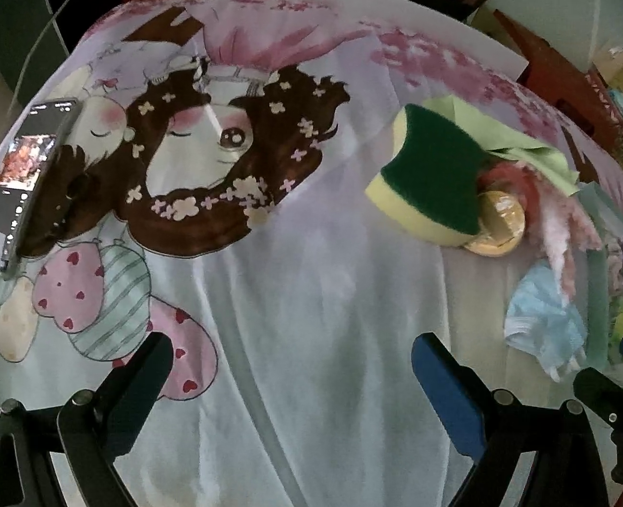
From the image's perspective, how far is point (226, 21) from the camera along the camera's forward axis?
251 mm

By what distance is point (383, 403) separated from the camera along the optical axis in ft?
0.491

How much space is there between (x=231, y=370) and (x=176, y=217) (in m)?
0.097

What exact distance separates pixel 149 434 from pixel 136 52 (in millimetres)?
325

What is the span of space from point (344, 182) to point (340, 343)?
103 millimetres

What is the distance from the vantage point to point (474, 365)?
6.46 inches

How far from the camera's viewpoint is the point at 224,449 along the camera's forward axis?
130mm

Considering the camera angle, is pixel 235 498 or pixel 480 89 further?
pixel 480 89

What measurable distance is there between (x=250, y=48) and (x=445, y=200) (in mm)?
229

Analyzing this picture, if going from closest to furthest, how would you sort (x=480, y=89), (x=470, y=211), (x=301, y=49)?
(x=470, y=211)
(x=301, y=49)
(x=480, y=89)

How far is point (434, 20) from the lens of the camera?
0.299 m

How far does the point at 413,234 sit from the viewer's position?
0.611ft

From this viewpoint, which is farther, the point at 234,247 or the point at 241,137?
the point at 241,137

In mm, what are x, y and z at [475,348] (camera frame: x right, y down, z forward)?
(111, 62, 168)

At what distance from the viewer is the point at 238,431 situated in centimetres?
13.5

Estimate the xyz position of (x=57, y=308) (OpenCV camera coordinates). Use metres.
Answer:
(-0.161, 0.036, 0.134)

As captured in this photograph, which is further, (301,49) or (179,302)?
(301,49)

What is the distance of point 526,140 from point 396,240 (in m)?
0.148

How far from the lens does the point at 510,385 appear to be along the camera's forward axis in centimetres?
16.3

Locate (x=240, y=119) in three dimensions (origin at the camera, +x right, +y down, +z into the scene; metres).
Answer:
(-0.051, -0.099, 0.198)

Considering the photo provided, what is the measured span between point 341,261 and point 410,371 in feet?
0.257

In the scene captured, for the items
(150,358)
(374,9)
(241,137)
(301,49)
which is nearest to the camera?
(150,358)

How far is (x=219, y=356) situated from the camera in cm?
14.6
